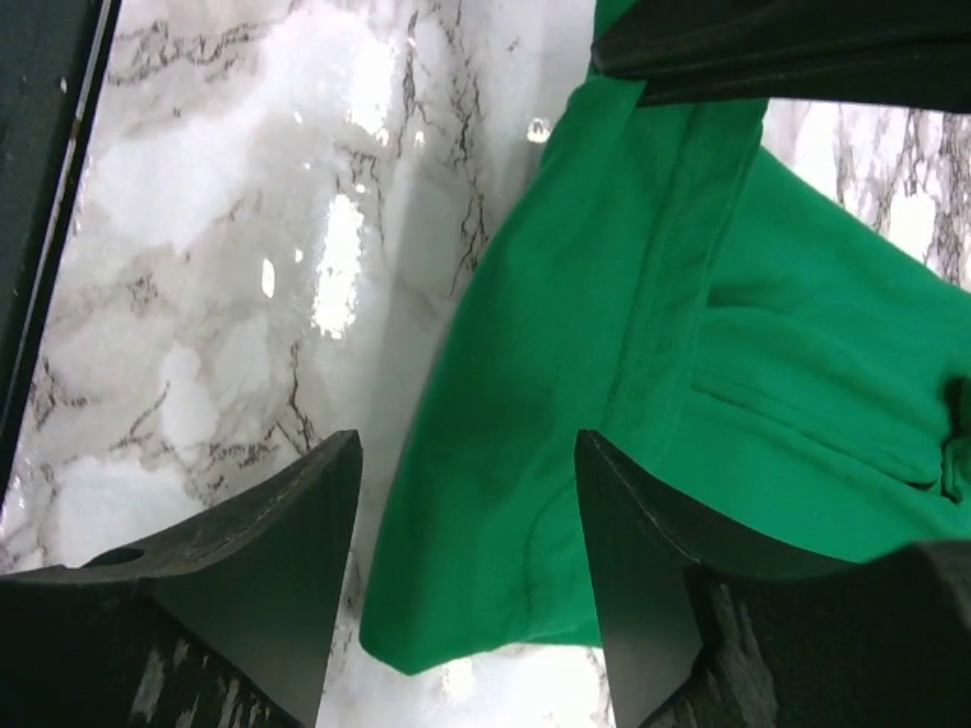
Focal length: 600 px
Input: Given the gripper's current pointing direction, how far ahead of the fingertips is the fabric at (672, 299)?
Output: approx. 4.6 centimetres
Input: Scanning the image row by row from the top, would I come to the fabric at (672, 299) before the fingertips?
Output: yes
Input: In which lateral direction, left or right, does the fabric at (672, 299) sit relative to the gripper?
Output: right
